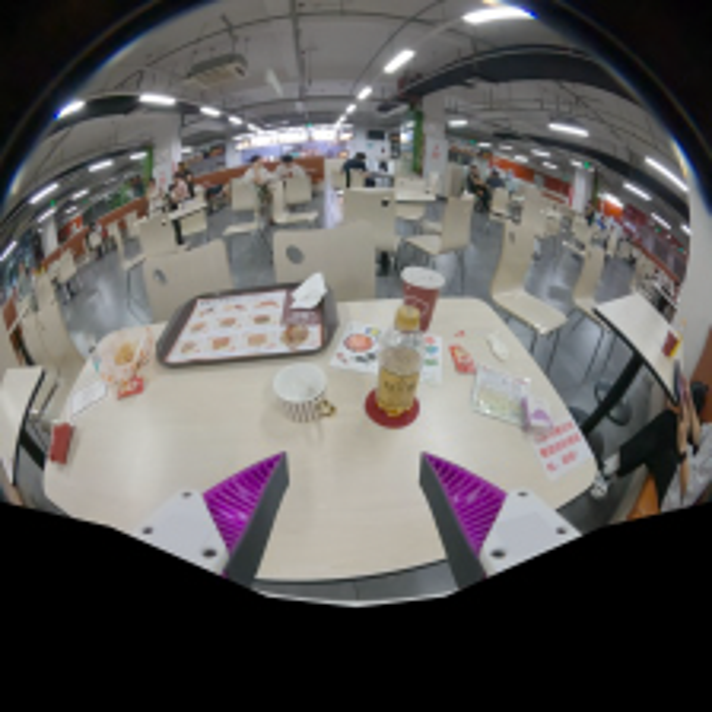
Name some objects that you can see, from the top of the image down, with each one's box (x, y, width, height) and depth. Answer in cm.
beige chair: [283, 175, 32, 32], 336.8 cm
beige chair: [270, 181, 48, 45], 255.5 cm
beige chair: [343, 188, 57, 66], 160.4 cm
beige chair: [407, 197, 67, 92], 173.0 cm
beige chair: [273, 219, 102, 83], 89.9 cm
beige chair: [489, 222, 77, 131], 136.7 cm
beige chair: [143, 242, 92, 79], 79.2 cm
red paper cup: [400, 267, 45, 64], 52.2 cm
white crumpled napkin: [292, 273, 35, 35], 67.1 cm
brown serving tray: [156, 283, 184, 86], 62.0 cm
red condiment packet: [448, 346, 29, 29], 55.3 cm
striped white mug: [273, 366, 64, 57], 43.0 cm
red condiment packet: [118, 378, 25, 22], 44.6 cm
red round coaster: [366, 391, 54, 38], 43.7 cm
red and white paper: [534, 420, 60, 60], 36.6 cm

